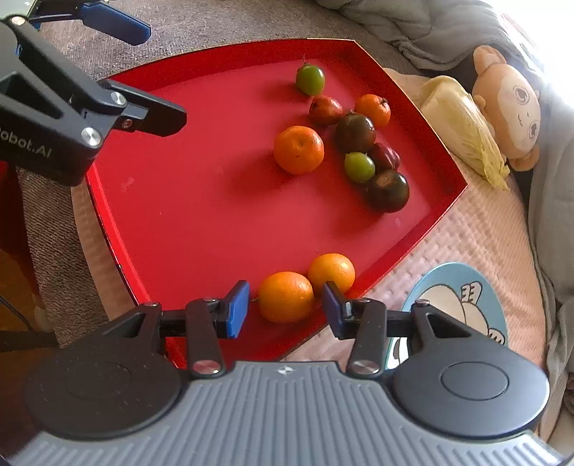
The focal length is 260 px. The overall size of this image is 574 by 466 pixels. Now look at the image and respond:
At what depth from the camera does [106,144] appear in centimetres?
17.4

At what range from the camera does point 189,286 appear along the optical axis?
0.537 feet

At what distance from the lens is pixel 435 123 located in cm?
30.9

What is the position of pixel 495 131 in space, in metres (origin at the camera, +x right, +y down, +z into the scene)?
(0.355, -0.157, 0.331)

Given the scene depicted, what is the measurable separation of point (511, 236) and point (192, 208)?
446mm

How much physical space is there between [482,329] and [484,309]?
0.024m

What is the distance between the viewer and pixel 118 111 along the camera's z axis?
78 millimetres

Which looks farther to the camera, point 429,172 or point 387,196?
point 429,172

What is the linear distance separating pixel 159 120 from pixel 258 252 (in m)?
0.111

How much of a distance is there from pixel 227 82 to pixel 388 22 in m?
0.420

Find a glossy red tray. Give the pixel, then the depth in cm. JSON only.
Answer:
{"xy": [151, 215], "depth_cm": 17.0}

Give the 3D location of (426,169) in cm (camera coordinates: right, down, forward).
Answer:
(16.7, -6.6, 28.4)

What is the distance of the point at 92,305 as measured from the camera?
14.4 cm

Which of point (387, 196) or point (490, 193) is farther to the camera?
point (490, 193)

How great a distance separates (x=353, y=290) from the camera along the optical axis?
18.0 centimetres

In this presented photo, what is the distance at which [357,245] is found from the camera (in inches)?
8.49

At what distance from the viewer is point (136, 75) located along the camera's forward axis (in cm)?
17.6

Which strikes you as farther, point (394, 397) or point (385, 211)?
point (385, 211)
